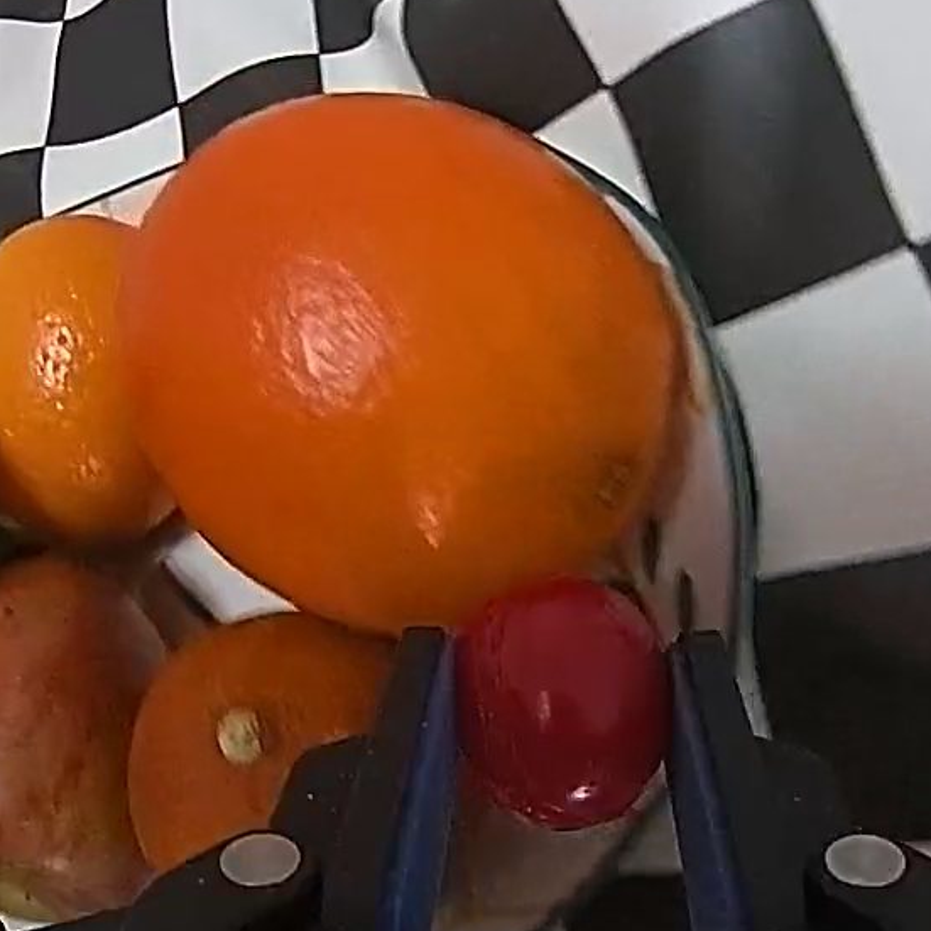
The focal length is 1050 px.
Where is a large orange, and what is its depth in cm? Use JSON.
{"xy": [399, 340], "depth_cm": 12.4}
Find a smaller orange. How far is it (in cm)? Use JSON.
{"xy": [249, 698], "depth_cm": 13.2}
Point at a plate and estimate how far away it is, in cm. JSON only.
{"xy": [512, 874], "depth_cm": 14.4}
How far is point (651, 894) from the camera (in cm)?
14.9
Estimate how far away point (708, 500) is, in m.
0.152
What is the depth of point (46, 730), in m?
0.143
